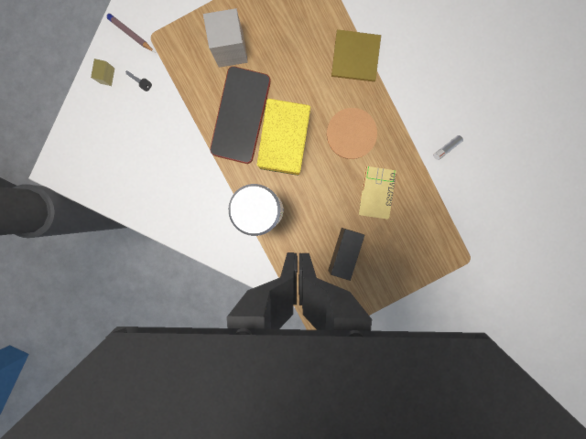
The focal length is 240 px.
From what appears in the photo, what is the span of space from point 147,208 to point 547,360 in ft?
2.51

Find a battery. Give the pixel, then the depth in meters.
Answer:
[448,147], 0.407 meters

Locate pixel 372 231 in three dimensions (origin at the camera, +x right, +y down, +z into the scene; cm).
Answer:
(14.0, 2.2, 42.5)

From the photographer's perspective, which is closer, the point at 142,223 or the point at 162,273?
the point at 142,223

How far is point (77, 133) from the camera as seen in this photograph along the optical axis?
16.32 inches

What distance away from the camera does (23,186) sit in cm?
39.7

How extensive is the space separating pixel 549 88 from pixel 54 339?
202.9cm

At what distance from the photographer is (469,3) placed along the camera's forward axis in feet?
1.35

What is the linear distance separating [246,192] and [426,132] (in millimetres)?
335

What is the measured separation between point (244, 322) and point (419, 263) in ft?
1.40

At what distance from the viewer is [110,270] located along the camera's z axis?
3.995 feet

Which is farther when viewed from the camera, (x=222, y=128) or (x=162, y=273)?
(x=162, y=273)

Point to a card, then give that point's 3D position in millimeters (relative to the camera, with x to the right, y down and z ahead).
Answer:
(377, 192), at (148, -47, 422)

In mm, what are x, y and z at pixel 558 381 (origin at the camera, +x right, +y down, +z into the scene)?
(482, 295, 438)

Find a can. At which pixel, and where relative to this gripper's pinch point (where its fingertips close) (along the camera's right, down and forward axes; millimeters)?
(255,209), offset (-50, -41, 160)

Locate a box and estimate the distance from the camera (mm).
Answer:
[345,253], 394 mm

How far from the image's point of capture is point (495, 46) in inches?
16.36

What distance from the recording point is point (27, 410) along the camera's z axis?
1240 mm

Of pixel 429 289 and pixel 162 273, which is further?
pixel 162 273

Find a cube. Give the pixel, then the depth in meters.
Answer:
(225, 37), 0.361 meters

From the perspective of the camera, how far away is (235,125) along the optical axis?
1.339ft

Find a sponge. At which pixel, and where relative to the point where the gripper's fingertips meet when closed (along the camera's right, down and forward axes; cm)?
[283,136], offset (-1.8, -16.1, 24.7)

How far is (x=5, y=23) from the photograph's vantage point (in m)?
1.17
